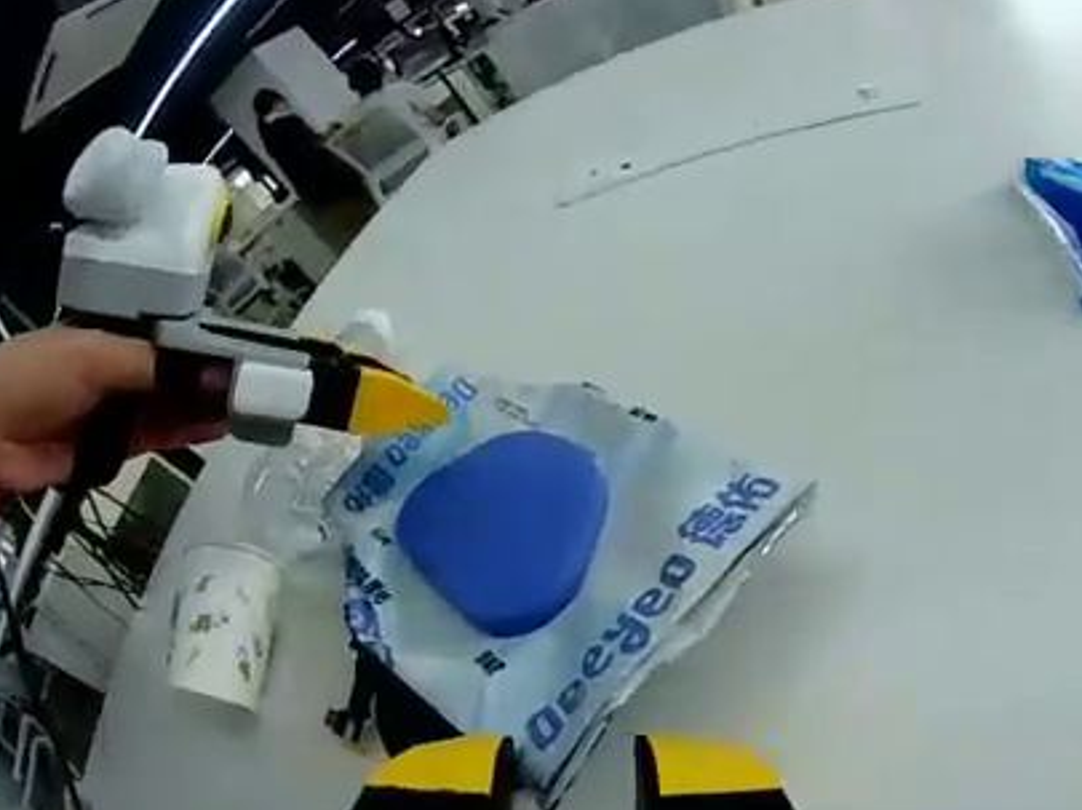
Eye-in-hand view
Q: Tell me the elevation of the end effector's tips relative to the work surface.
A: Approx. 3.4 centimeters.
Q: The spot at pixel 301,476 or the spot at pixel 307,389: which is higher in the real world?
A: The spot at pixel 307,389.
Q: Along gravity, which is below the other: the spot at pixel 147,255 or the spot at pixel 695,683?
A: The spot at pixel 695,683.
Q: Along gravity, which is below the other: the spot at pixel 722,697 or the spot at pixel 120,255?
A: The spot at pixel 722,697.
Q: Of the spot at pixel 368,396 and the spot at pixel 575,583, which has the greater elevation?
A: The spot at pixel 368,396.
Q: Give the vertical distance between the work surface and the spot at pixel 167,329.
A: Approx. 14.9 centimeters.
